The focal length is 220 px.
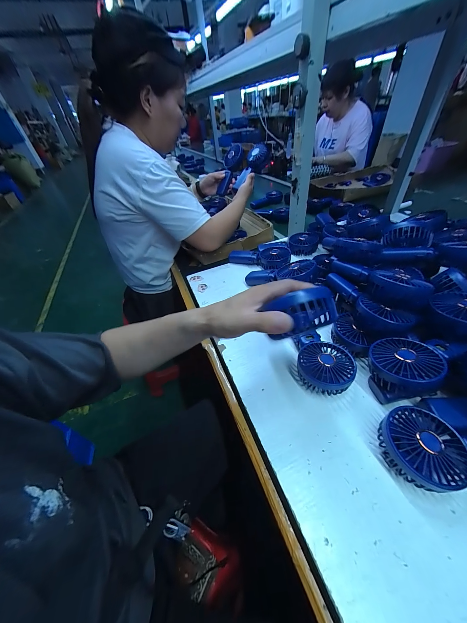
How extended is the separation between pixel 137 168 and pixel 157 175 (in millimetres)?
51

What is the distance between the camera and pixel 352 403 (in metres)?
0.337

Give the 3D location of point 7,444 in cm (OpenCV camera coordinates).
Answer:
(-21.1, 12.4, 20.2)

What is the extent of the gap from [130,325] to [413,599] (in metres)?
0.450

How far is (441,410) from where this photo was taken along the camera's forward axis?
0.296 m

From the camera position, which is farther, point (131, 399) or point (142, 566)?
point (131, 399)

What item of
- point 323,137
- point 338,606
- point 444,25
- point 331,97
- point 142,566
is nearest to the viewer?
point 338,606

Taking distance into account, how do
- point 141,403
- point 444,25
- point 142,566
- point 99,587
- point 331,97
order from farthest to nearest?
point 331,97
point 141,403
point 444,25
point 142,566
point 99,587

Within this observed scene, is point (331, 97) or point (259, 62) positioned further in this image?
point (331, 97)

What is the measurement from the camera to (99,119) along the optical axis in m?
0.578

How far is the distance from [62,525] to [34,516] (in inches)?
1.52

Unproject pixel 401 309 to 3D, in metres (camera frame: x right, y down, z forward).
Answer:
(0.278, -0.003, 0.358)

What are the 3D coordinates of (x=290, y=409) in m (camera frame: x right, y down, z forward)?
(0.089, 0.154, 0.340)

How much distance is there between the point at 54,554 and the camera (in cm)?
21.2

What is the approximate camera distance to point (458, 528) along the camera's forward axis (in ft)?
0.768

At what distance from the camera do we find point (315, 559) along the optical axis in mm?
227

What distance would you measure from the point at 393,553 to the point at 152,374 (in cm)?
109.9

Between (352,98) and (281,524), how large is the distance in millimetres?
2359

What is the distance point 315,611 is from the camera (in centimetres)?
22.0

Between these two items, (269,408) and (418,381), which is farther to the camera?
(269,408)

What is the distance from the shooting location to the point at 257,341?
17.32 inches

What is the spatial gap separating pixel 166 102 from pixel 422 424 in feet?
2.935

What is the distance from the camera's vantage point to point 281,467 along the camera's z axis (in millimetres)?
286
